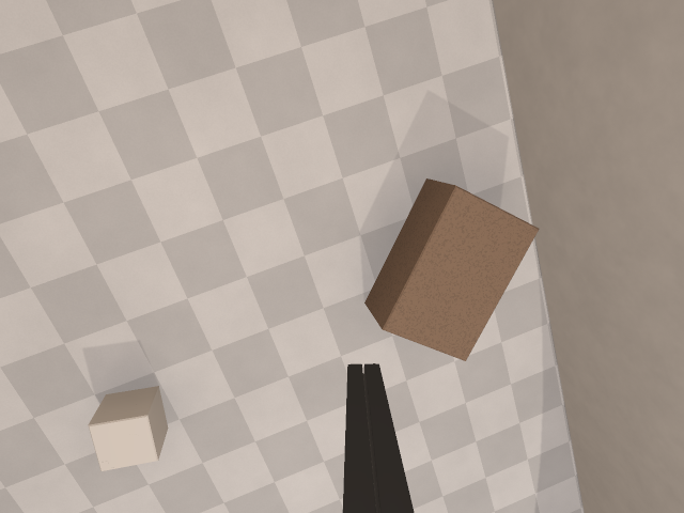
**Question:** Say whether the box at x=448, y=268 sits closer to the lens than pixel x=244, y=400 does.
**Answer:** yes

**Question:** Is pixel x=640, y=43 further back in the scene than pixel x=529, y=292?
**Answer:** yes

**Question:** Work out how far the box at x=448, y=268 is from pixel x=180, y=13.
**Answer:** 8 inches

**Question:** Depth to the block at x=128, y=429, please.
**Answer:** 9 inches

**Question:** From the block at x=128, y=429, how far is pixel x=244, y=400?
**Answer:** 3 inches

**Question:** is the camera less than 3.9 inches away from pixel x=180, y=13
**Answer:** no

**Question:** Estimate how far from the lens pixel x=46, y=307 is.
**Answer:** 10 inches

